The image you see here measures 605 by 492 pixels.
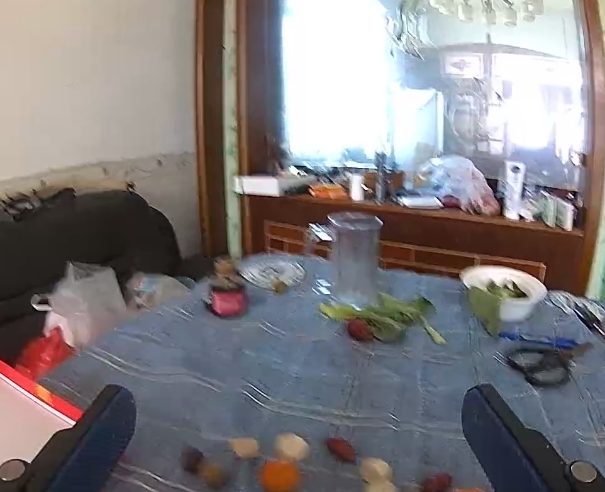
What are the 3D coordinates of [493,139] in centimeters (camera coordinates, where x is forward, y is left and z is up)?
(109.6, -60.4, 34.7)

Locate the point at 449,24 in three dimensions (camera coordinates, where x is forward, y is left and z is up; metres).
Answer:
(1.065, -0.482, 0.742)

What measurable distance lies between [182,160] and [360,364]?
63.72 inches

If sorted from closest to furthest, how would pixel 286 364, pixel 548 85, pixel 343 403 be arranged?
pixel 343 403
pixel 286 364
pixel 548 85

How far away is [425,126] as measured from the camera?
4.045 feet

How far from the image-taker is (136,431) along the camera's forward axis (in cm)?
33.7

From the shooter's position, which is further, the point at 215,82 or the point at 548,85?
the point at 215,82

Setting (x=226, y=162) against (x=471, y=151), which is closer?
(x=471, y=151)

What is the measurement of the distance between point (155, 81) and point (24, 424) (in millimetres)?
1679

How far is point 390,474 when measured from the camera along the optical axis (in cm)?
29.0

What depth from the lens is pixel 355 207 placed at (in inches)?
47.32

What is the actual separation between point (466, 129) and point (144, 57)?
1403mm

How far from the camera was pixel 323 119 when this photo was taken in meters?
1.505

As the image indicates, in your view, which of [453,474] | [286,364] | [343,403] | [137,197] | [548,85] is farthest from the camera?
[137,197]

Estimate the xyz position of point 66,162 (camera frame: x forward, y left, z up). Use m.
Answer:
(1.317, 0.933, 0.354)

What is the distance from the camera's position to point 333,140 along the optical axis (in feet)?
4.909

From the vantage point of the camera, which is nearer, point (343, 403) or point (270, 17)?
point (343, 403)

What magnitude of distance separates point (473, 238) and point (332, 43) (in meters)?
0.927

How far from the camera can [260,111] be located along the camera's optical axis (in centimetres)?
150.4

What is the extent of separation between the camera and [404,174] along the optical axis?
52.02 inches

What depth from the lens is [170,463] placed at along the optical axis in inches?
11.77

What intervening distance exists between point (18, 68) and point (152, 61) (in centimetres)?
66.0

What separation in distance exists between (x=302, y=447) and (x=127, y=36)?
177.0 cm
